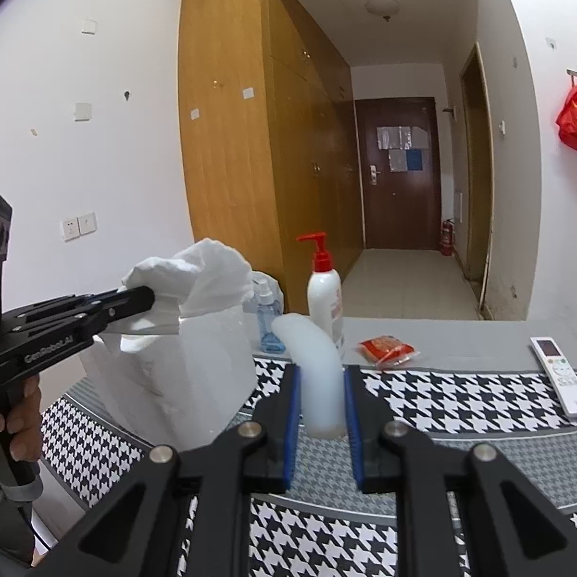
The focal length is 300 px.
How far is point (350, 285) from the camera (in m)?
2.781
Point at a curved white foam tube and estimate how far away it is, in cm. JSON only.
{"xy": [317, 364], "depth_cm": 12.4}
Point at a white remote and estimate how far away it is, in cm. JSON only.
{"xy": [562, 376], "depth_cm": 30.3}
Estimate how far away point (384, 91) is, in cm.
304.9
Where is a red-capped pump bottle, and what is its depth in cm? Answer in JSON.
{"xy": [325, 296], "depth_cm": 40.1}
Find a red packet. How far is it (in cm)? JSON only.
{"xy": [386, 350], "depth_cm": 43.1}
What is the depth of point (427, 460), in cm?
6.0
